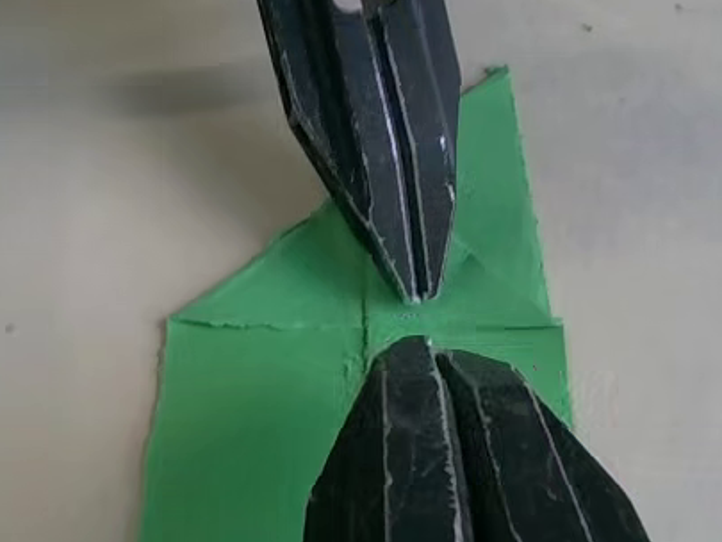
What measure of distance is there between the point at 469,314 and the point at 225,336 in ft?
0.16

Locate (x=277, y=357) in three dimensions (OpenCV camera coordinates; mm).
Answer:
(-16, 17, 137)

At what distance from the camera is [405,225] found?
130 millimetres

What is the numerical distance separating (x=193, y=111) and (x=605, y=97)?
10.2 centimetres

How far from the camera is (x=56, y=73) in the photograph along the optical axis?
0.582ft

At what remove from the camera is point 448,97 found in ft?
0.44

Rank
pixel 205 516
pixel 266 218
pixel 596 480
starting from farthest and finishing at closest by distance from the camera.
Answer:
1. pixel 266 218
2. pixel 205 516
3. pixel 596 480

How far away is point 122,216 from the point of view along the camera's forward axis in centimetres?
15.7

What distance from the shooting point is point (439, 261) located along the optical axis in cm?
13.2

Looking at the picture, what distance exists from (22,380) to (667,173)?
0.15m

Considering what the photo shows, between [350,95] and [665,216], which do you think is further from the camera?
[665,216]

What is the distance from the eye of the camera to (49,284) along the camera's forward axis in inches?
5.79

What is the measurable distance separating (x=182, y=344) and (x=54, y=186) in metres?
0.05

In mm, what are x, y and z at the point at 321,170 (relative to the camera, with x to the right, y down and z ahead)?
(-7, -19, 131)

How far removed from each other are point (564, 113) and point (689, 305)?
0.06 m

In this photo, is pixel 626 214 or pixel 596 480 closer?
pixel 596 480

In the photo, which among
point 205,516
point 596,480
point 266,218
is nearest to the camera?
point 596,480

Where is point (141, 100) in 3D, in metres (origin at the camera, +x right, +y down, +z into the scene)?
(-0.053, -0.042, 0.174)

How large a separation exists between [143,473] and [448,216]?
0.07m

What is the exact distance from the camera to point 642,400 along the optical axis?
0.444 feet

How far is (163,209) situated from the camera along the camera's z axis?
0.16 meters

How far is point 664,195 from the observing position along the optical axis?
163mm

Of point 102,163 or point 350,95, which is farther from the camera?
point 102,163
